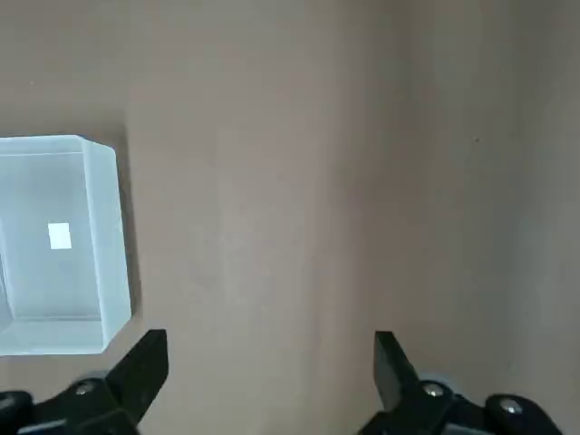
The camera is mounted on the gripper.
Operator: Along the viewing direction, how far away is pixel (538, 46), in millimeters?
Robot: about 549 mm
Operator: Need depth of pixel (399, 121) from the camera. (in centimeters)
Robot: about 57.1 cm
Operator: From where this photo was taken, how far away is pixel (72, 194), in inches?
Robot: about 23.6 in
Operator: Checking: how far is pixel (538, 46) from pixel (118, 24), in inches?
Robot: about 26.4 in
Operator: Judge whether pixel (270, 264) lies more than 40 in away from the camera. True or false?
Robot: false
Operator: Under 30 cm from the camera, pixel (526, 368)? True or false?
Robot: false
